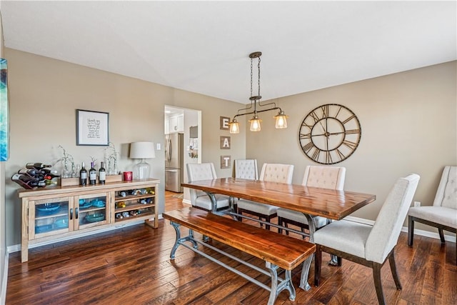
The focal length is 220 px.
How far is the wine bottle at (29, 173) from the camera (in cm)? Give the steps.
Opposite edges: (18, 170), (43, 175)
Actual span ≈ 29.5 cm
Span in the image = √((43 − 18)² + (175 − 170)²) = 25 px
Distance from the camera = focal length × actual span / span in the image = 220 × 29.5 / 25 = 259.6 cm
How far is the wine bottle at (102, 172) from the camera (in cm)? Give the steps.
Opposite edges: (102, 161), (102, 184)
Actual span ≈ 31.4 cm
Span in the image = 184 − 161 = 23 px
Distance from the camera = focal length × actual span / span in the image = 220 × 31.4 / 23 = 300.3 cm
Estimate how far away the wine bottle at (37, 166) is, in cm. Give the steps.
Opposite edges: (25, 166), (52, 166)
Actual span ≈ 31.2 cm
Span in the image = 52 − 25 = 27 px
Distance from the camera = focal length × actual span / span in the image = 220 × 31.2 / 27 = 254.2 cm
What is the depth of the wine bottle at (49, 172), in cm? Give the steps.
Opposite edges: (40, 169), (59, 175)
Actual span ≈ 24.2 cm
Span in the image = √((59 − 40)² + (175 − 169)²) = 20 px
Distance from the camera = focal length × actual span / span in the image = 220 × 24.2 / 20 = 266.2 cm
